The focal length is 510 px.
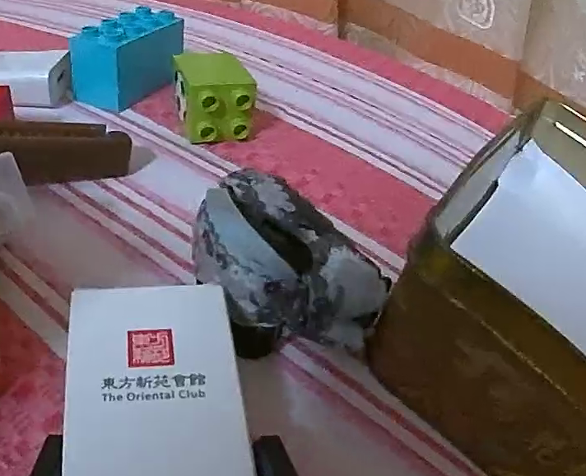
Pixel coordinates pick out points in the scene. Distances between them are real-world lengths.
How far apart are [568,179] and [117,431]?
283mm

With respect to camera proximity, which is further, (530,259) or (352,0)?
(352,0)

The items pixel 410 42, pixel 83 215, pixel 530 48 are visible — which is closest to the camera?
pixel 83 215

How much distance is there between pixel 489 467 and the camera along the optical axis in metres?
0.134

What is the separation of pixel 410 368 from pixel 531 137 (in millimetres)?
191

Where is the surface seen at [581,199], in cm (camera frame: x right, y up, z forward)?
(17.2, 2.9, 26.3)

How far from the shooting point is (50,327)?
0.142 metres

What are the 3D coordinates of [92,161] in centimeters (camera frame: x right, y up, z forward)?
(-8.0, 3.3, 19.4)

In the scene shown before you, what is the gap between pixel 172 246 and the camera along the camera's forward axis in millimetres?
179

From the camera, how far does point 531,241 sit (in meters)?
0.224

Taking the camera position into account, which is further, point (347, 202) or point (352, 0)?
point (352, 0)

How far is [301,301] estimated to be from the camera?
0.137 meters

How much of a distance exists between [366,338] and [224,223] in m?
0.056

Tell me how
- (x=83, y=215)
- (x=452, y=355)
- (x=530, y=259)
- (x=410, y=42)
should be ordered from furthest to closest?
1. (x=410, y=42)
2. (x=530, y=259)
3. (x=83, y=215)
4. (x=452, y=355)

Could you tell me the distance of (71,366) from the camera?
0.348ft

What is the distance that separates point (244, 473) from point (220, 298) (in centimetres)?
4.8

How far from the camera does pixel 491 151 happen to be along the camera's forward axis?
7.02 inches

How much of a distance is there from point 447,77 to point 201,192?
0.260 metres

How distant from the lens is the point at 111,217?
0.610 ft

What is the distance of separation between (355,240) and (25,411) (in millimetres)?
137

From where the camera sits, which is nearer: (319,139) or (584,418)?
(584,418)

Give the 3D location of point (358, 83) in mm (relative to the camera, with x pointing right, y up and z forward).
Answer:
(48, 104, 331)

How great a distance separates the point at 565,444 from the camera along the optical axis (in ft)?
0.370
